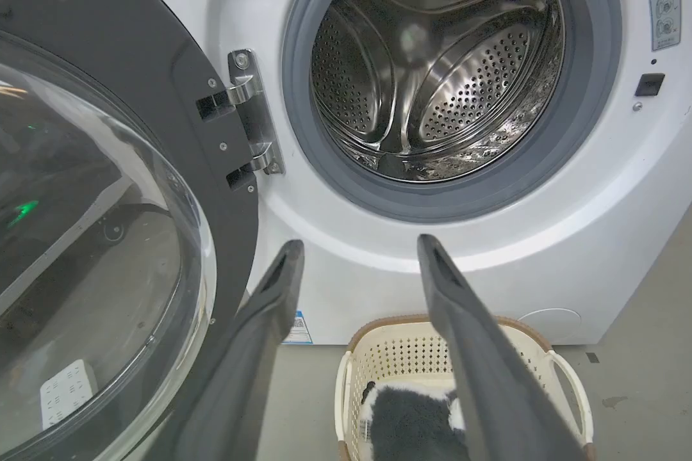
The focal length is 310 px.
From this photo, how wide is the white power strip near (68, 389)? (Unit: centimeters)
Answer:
4.1
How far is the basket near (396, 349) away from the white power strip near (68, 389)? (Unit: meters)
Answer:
0.443
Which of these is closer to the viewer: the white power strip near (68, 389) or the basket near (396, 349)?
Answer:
white power strip
